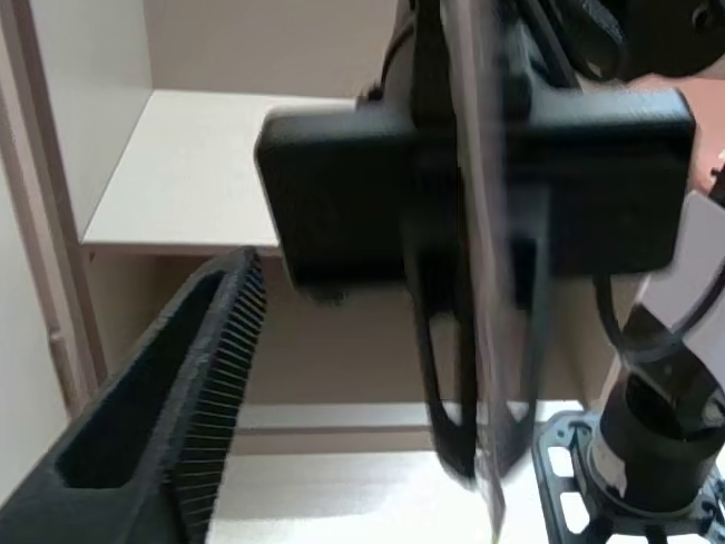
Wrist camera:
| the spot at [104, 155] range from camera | 97cm |
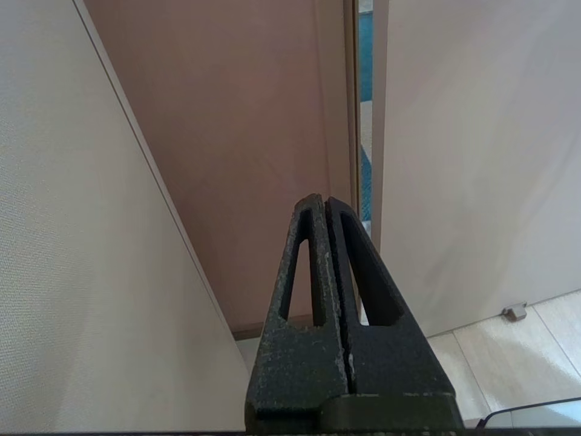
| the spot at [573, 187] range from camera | 61cm |
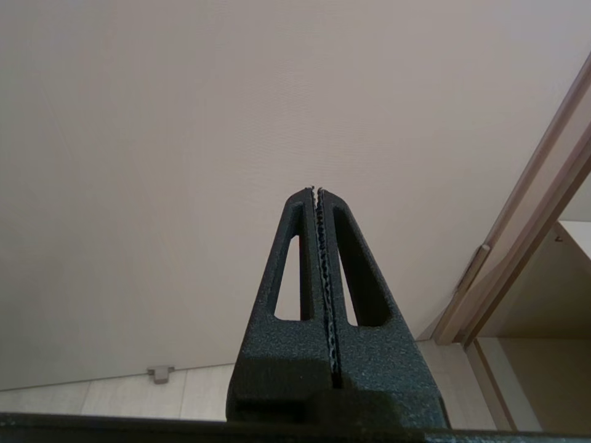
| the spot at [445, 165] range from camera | 55cm |
